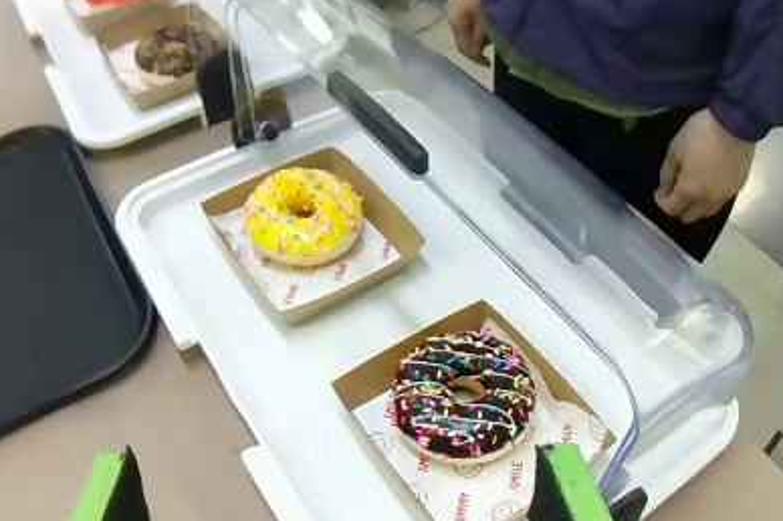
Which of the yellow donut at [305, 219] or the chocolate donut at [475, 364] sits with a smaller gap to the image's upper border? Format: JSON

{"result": "the yellow donut"}

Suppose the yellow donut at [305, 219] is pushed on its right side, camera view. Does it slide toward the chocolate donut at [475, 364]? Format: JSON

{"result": "no"}

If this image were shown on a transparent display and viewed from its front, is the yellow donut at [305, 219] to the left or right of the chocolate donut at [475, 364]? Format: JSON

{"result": "left"}

